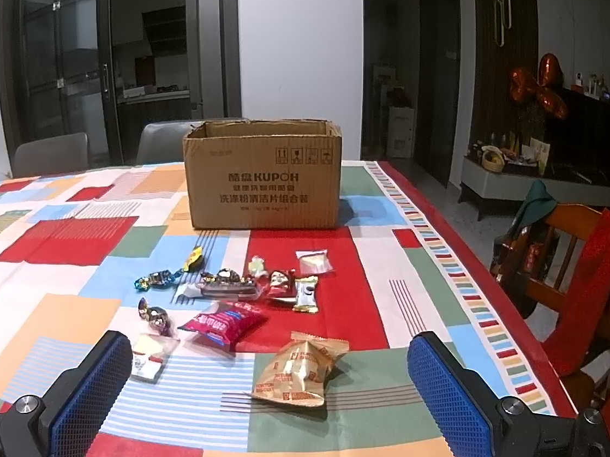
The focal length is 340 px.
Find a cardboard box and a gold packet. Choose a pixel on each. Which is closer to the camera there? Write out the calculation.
Cardboard box: at (251, 173), depth ≈ 48.5 cm
Gold packet: at (293, 380), depth ≈ 24.3 cm
Comparison: 24.3 < 48.5
Answer: gold packet
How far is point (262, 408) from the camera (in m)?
0.250
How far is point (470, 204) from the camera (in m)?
2.402
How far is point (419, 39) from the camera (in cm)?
293.1
